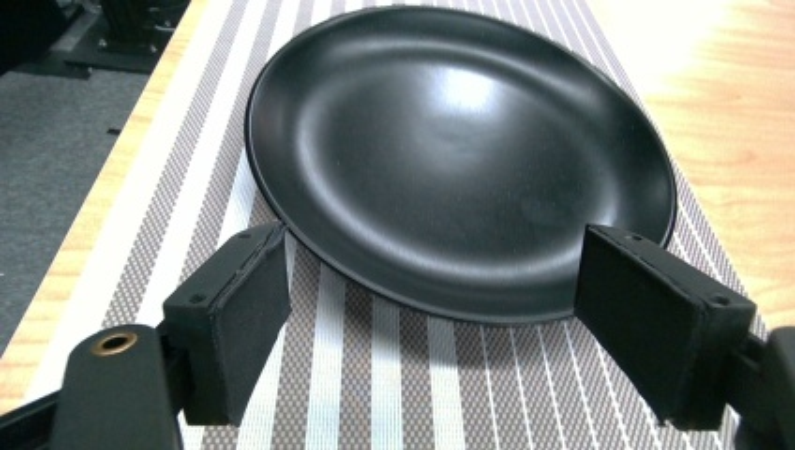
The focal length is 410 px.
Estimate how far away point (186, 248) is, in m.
0.17
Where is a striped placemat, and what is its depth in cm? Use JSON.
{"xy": [387, 377], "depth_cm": 15.4}
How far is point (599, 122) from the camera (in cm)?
23.5
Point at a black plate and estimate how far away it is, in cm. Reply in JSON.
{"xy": [445, 141], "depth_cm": 23.0}
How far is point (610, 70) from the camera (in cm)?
29.7
